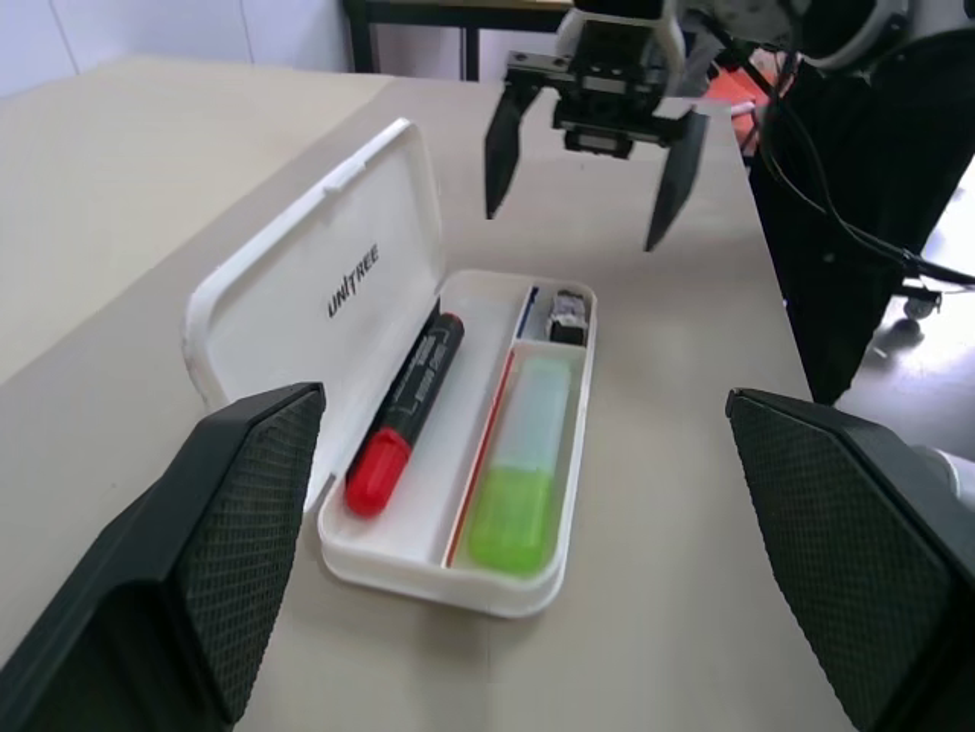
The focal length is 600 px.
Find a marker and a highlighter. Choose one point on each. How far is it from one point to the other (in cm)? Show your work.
Marker: at (415, 392), depth ≈ 25.8 cm
Highlighter: at (512, 519), depth ≈ 20.7 cm
Offset in the image plane ≈ 5.7 cm
Depth offset = 25.8 − 20.7 = 5.1 cm
Total distance = √(offset in the image plane² + depth offset²) = √(5.7² + 5.1²) = 7.6 cm
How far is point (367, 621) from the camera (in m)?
0.197
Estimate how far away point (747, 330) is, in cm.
33.6
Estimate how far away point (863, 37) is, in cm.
33.9
